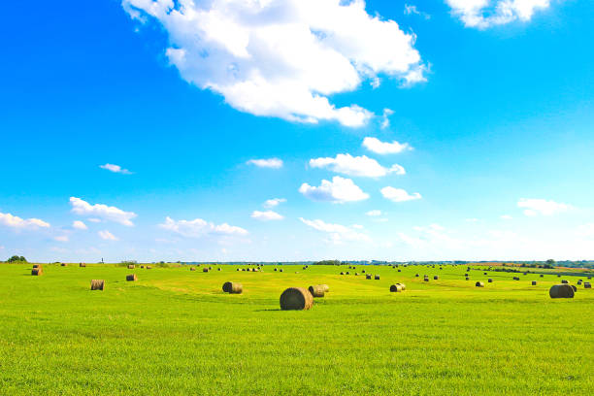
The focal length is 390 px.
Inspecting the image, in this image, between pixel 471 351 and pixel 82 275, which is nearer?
pixel 471 351

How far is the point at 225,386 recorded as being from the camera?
1030cm

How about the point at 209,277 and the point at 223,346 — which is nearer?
the point at 223,346

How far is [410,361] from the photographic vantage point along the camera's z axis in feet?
41.1

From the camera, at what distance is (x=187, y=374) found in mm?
11352

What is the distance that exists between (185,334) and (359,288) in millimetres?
40051

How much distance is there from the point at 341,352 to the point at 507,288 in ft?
174

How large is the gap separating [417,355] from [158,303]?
23.3 meters

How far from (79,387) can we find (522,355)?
13840 mm

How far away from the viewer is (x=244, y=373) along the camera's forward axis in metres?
11.4

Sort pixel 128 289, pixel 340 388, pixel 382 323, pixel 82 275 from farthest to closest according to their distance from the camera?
pixel 82 275 > pixel 128 289 > pixel 382 323 > pixel 340 388

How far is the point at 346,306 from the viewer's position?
98.3 ft

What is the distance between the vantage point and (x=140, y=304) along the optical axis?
29484 millimetres

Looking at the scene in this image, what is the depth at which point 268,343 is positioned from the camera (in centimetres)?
1545

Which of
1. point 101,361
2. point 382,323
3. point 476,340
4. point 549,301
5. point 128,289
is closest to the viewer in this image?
point 101,361

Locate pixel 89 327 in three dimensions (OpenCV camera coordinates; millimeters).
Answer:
(-9738, 6089, 18234)

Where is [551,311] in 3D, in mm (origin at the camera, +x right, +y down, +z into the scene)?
(16775, 7445, 25547)

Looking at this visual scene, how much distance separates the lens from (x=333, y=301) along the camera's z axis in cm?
3334

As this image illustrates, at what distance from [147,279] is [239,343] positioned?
1972 inches

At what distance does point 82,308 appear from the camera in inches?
1016

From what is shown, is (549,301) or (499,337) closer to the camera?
(499,337)

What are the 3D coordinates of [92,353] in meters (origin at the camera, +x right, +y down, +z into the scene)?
(-7.22, 5.50, 13.70)

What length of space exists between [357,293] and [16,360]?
115 ft
